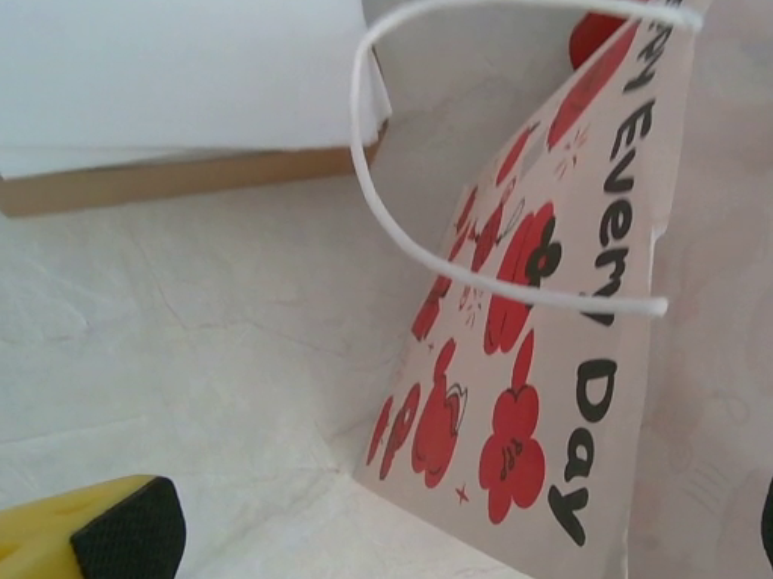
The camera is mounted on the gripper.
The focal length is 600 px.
Was the camera aimed too far right to have the smooth ribbon handle at <686, 21> centred? Answer in JSON.
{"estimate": "no"}
With the gripper at the image centre, which of its sides is less likely to bump the smooth ribbon handle at <686, 21>, left or right? Answer in JSON.
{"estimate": "left"}
